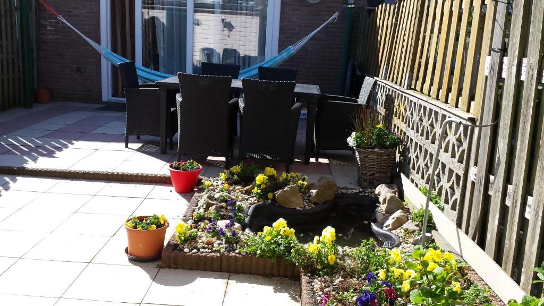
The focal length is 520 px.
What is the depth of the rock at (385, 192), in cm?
418.4
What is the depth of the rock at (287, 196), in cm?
383.2
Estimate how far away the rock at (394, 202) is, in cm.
382.4
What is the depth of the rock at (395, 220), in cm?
352.7
